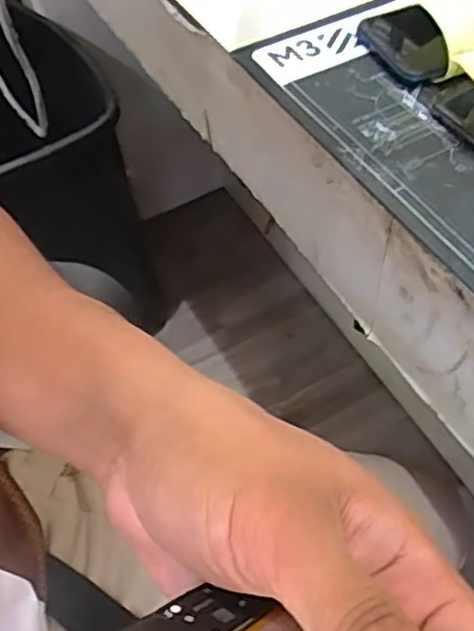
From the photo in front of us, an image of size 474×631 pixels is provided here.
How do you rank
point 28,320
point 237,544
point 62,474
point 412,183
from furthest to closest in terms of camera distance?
point 62,474
point 412,183
point 28,320
point 237,544

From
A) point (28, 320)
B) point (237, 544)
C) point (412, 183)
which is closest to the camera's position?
point (237, 544)

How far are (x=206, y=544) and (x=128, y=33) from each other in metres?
0.588

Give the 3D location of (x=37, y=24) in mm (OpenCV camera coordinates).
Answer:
(-281, -414, 1004)

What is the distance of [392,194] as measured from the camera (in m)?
0.368

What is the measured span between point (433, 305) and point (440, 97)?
14.1 cm

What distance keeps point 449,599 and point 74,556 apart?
30.6cm

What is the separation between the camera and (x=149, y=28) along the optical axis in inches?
22.70

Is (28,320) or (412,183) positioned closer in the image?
(28,320)

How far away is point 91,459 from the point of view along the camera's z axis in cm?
23.2

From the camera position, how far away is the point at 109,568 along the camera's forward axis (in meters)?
0.426

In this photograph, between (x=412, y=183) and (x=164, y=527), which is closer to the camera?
(x=164, y=527)

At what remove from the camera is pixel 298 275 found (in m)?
1.359

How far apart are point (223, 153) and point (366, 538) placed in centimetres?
42.9

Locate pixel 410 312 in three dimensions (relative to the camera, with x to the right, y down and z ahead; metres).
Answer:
(0.104, -0.001, 0.382)

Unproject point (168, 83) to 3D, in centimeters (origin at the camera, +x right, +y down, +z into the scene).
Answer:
(-5.7, -20.3, 60.2)

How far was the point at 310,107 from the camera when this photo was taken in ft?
1.375

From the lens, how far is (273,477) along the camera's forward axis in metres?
0.176

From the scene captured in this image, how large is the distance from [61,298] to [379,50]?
11.37 inches

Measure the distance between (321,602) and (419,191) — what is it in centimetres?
26.8

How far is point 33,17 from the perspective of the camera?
102.0 centimetres

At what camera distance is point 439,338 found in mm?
369
